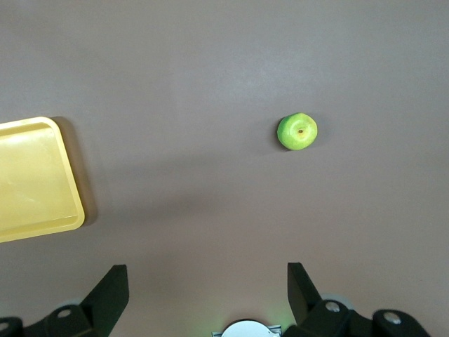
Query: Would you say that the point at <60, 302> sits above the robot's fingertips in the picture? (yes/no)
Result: No
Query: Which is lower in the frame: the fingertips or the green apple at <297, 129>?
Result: The fingertips
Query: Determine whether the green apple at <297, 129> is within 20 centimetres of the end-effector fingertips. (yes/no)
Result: No
